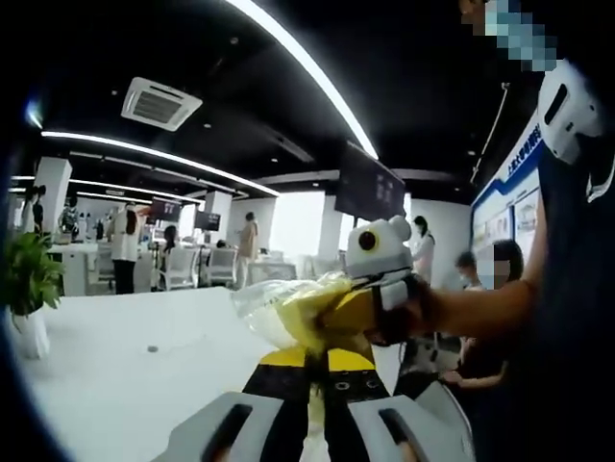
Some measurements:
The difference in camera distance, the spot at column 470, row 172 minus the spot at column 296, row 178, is -6 feet.
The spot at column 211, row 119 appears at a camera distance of 7 feet.
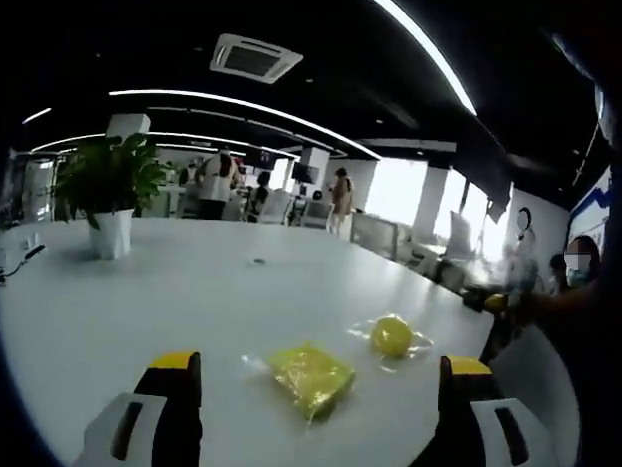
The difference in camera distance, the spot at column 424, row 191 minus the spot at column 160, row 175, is 13 feet.
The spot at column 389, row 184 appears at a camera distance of 17 feet.
